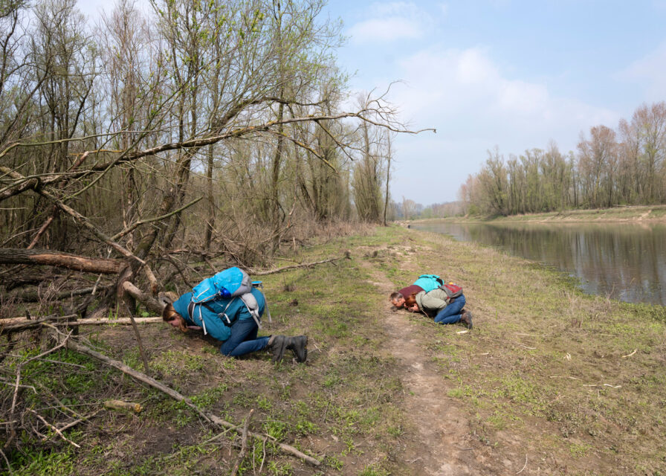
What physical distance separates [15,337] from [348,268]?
28.4 feet

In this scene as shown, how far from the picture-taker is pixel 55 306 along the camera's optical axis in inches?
182

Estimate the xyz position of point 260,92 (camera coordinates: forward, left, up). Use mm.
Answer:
(6832, 1352, 2711)

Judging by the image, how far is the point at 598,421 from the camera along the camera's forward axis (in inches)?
145

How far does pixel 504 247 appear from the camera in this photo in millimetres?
24656

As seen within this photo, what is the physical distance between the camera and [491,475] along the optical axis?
284 centimetres

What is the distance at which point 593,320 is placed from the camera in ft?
23.7

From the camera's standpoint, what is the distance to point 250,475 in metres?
2.57

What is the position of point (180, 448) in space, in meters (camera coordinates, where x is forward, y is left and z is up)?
(2.72, 1.13, -1.56)

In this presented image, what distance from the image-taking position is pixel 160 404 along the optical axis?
124 inches

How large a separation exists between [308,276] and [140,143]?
209 inches

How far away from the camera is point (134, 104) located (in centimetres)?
541

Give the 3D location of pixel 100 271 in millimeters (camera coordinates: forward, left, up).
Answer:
(5176, 3283, -467)

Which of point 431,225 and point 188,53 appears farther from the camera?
point 431,225

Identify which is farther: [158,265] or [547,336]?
[158,265]

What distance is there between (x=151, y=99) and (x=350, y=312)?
502cm

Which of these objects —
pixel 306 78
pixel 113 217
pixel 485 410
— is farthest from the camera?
pixel 113 217

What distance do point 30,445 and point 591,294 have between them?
12260 millimetres

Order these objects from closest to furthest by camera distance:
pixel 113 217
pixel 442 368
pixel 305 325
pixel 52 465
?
pixel 52 465
pixel 442 368
pixel 305 325
pixel 113 217

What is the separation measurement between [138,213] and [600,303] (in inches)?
404

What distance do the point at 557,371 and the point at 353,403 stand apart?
300cm

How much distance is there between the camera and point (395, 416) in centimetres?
361

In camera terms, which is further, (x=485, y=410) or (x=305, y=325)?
(x=305, y=325)
